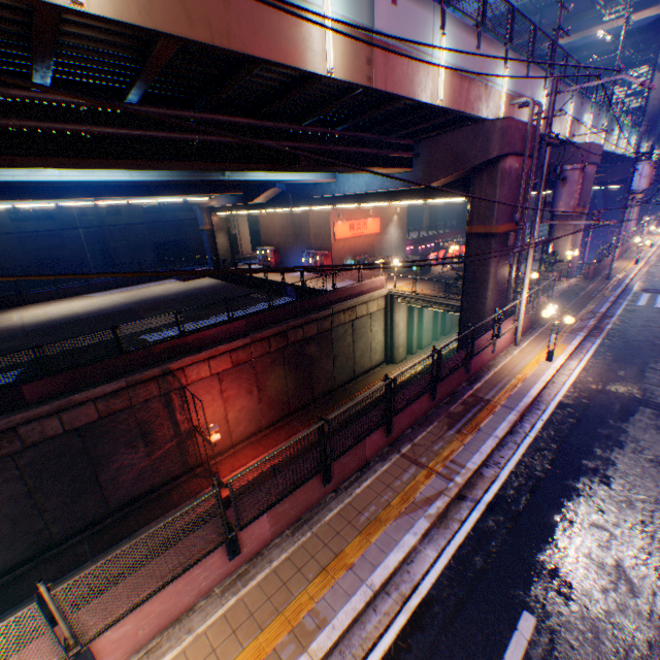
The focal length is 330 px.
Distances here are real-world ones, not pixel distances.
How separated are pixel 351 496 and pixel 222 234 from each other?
35.4 metres

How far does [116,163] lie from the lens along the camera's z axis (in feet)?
28.6

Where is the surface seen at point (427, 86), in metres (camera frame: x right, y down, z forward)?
(3.10, -7.75, 10.49)

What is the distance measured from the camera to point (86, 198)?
21.2 m

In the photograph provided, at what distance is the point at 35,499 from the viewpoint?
502 inches

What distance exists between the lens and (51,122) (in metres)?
7.05

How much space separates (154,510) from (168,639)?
11.6 metres

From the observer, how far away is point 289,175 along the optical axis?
17844mm

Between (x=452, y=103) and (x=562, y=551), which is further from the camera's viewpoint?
(x=452, y=103)

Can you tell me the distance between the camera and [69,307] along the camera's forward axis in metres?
26.0

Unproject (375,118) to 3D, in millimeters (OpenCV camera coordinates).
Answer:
(1735, -8012, 12477)

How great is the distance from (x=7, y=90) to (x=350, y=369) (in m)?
20.9

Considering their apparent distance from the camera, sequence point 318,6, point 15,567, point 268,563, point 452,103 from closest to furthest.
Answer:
point 268,563 → point 318,6 → point 452,103 → point 15,567

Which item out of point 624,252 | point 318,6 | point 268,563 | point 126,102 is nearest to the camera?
point 268,563

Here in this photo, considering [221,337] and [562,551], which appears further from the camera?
[221,337]

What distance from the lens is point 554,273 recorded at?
80.8ft

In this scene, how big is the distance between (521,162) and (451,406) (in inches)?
468

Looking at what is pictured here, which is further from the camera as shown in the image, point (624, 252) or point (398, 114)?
point (624, 252)

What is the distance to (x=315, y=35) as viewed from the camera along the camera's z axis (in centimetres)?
745

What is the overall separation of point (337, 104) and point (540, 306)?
13262 mm

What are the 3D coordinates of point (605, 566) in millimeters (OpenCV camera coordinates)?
(5182, 4446, 6199)

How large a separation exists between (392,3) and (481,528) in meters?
13.0

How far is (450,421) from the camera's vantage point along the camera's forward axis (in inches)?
400
